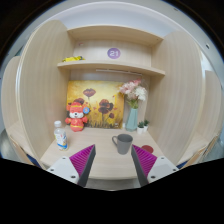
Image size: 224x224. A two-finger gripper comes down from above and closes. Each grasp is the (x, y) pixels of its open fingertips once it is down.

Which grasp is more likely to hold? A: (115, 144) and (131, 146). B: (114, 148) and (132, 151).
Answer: A

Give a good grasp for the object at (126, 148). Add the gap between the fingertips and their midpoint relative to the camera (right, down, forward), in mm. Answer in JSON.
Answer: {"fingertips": [[115, 143], [132, 146]], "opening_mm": 90, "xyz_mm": [61, 178, 438]}

